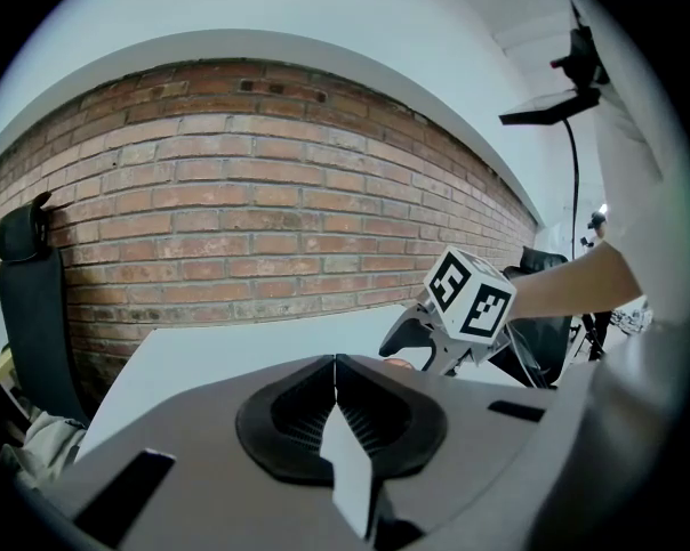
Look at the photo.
**Which sits closer to the camera, the point at (325, 313) or the point at (313, 338), in this frame?**
Closer: the point at (313, 338)

**Report the depth value at the point at (348, 307). (in mm)**
Estimated at 558 mm.

**Range to the point at (326, 212)? (in mm)**
It's roughly 442 mm from the lens.

